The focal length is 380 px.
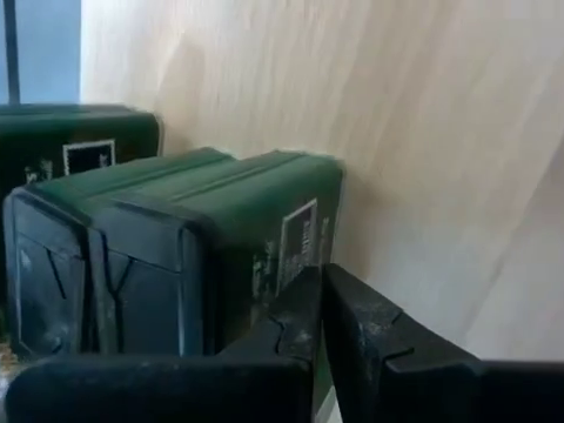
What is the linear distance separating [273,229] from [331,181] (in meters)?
0.038

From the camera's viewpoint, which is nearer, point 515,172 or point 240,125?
point 515,172

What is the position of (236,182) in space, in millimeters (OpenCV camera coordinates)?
(-13, -8, 106)

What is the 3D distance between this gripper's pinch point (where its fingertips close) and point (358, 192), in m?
0.041

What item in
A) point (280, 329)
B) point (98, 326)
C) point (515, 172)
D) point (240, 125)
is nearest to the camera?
point (280, 329)

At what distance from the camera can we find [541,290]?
15.6 centimetres

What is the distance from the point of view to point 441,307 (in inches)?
5.24

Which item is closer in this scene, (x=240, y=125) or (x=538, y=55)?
(x=538, y=55)

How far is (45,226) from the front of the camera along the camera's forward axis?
92 mm

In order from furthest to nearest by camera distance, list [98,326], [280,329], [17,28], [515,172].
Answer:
[17,28]
[515,172]
[98,326]
[280,329]

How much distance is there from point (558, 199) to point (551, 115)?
5.5cm

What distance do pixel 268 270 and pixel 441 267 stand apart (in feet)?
0.216

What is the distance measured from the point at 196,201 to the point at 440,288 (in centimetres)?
9.1

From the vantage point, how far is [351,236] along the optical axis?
141 mm

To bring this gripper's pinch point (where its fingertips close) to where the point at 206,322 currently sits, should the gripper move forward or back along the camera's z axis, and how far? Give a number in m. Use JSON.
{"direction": "back", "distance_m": 0.027}

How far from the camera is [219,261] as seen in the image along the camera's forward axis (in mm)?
81

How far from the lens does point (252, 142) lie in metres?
0.148

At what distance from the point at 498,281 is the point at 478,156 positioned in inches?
2.91

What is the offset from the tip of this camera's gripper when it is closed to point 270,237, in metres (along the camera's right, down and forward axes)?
(-0.013, -0.013, -0.012)

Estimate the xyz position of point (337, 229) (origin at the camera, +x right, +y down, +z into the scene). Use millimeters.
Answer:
(21, 7, 142)

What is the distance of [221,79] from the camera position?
14.7 centimetres

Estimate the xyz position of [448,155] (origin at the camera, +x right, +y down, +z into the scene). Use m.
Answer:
(0.052, -0.018, 0.120)

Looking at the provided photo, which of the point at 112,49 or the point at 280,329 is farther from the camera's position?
the point at 112,49

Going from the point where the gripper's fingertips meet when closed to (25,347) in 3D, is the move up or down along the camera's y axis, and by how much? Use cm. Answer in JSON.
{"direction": "down", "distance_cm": 1.9}

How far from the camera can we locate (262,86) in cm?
14.0

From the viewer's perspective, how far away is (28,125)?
11.8 cm

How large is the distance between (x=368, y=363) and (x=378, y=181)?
0.257 ft
